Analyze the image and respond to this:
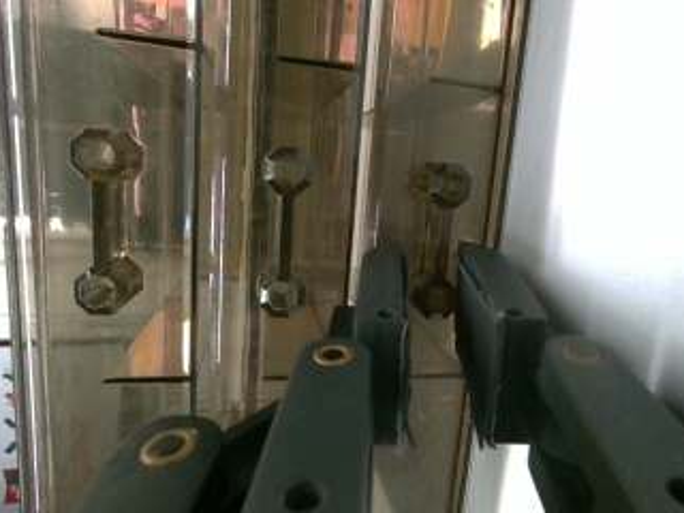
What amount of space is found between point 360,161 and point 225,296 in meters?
0.041

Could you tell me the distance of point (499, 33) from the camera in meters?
0.100

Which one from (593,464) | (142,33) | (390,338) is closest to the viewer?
(593,464)

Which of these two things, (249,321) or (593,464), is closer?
(593,464)

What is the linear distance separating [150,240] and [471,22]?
8.2 centimetres

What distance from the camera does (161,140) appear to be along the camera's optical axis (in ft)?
0.308

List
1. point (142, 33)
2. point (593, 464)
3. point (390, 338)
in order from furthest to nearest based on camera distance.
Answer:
point (142, 33) > point (390, 338) > point (593, 464)

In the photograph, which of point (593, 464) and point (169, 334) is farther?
point (169, 334)

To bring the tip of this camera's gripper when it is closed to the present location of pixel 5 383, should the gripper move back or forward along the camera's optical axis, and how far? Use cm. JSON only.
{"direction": "forward", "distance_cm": 112.7}

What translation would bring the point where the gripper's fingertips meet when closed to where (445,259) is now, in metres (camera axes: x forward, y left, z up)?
(-0.014, -0.003, 0.007)

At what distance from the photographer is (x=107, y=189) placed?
9.3 centimetres

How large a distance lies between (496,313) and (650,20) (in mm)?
52

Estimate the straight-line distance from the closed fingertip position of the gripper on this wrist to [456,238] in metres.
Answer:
0.019

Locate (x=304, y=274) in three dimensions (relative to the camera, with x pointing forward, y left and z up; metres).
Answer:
(0.104, 0.008, -0.004)

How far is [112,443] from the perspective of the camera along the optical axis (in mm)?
101

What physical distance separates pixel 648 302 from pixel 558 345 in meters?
0.018

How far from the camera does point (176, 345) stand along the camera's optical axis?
10.4 centimetres

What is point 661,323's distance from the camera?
65 millimetres

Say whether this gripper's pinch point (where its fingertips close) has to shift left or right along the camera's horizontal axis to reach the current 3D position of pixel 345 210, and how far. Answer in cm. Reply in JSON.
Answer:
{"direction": "left", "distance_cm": 1.9}

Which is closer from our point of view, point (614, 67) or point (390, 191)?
point (614, 67)

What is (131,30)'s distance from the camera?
3.55 inches

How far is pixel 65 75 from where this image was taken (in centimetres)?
8.9

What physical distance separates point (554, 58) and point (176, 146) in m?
0.079

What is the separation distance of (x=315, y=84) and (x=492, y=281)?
54 millimetres

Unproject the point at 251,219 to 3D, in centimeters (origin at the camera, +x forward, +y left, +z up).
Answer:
(10.0, 1.9, 0.8)

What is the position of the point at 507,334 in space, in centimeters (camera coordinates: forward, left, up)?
(6.7, -2.5, -1.2)

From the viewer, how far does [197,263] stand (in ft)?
0.329
